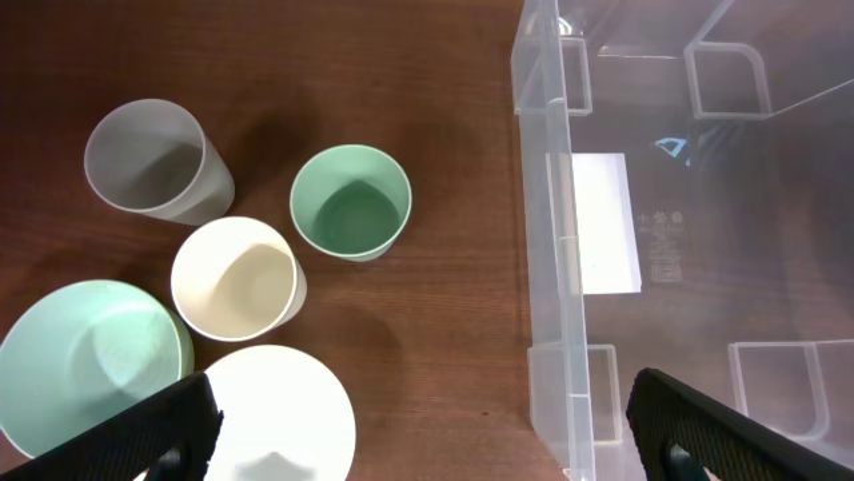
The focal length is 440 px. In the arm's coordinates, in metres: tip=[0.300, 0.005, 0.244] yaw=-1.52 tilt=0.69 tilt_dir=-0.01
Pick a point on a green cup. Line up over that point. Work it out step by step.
Green cup: pixel (351, 193)
Spot straight below the gripper: (409, 357)
Error right in the picture ≈ -0.050 m
Error up in the picture ≈ 0.131 m
Picture right, in the arm's axes = (cos(yaw), sin(yaw)) = (cos(-1.52), sin(-1.52)) = (0.051, -0.999)
Picture up, in the arm's axes = (-sin(yaw), cos(yaw)) = (0.999, 0.051)
Move = error right · picture right + error up · picture up = -0.050 · (0.051, -0.999) + 0.131 · (0.999, 0.051) = (0.128, 0.057) m
New position = tip + move = (0.300, 0.005) + (0.128, 0.057) = (0.428, 0.062) m
Distance to move = √(0.128² + 0.057²) = 0.140 m
Lined up already (within 0.02 m)? 0.140 ≥ 0.02, so no
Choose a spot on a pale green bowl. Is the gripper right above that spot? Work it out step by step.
Pale green bowl: pixel (96, 349)
Spot straight below the gripper: (409, 357)
Error right in the picture ≈ -0.240 m
Error up in the picture ≈ 0.002 m
Picture right, in the arm's axes = (cos(yaw), sin(yaw)) = (cos(-1.52), sin(-1.52)) = (0.051, -0.999)
Picture up, in the arm's axes = (-sin(yaw), cos(yaw)) = (0.999, 0.051)
Move = error right · picture right + error up · picture up = -0.240 · (0.051, -0.999) + 0.002 · (0.999, 0.051) = (-0.010, 0.240) m
New position = tip + move = (0.300, 0.005) + (-0.010, 0.240) = (0.290, 0.245) m
Distance to move = √((-0.010)² + 0.240²) = 0.240 m
Lined up (within 0.02 m)? 0.240 ≥ 0.02, so no
